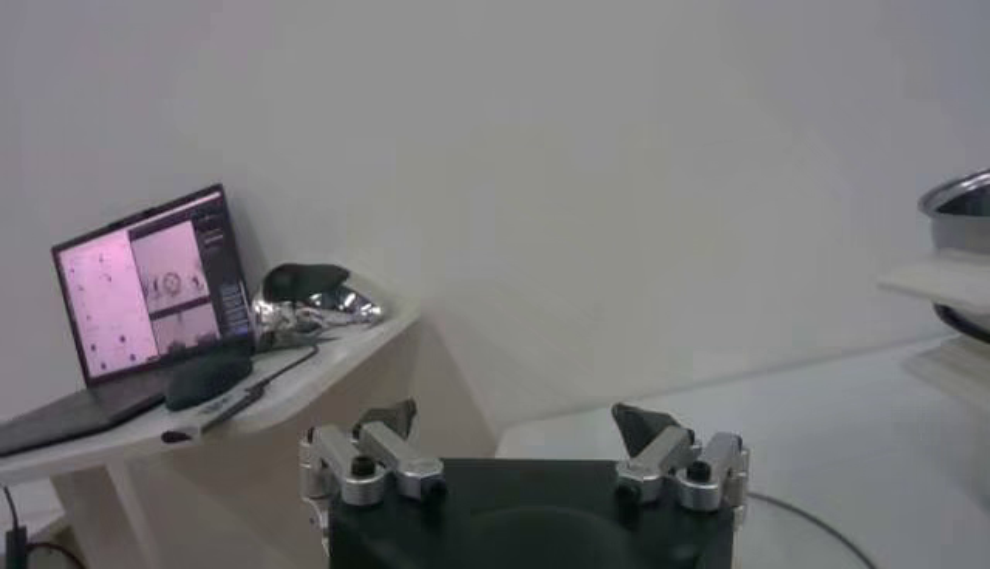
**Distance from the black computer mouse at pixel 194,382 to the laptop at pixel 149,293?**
38.0 centimeters

